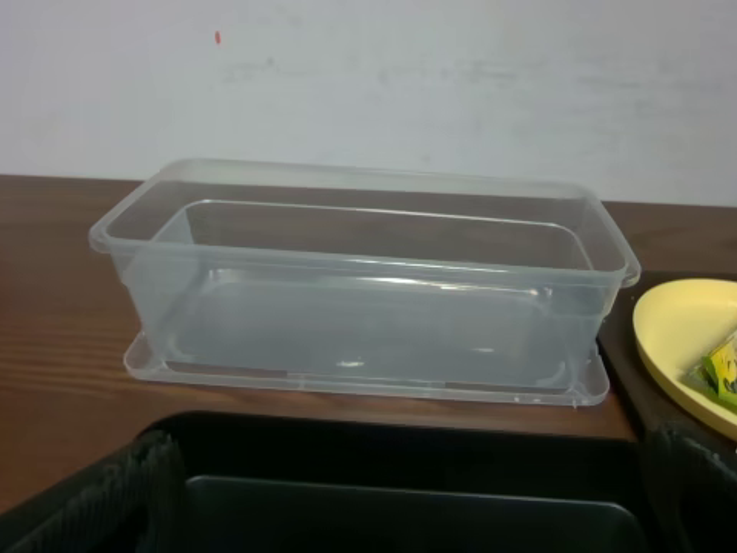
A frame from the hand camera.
- What is the distance between the camera and the black tray @ [406, 476]?
- 26.5 centimeters
- How far is the black tray @ [406, 476] from the surface at [247, 523]?
- 8.3 centimeters
- What's the camera depth reading for the surface at [247, 523]?
- 25.3 centimeters
- What's the camera's distance to the surface at [644, 240]?
- 51.1 centimeters
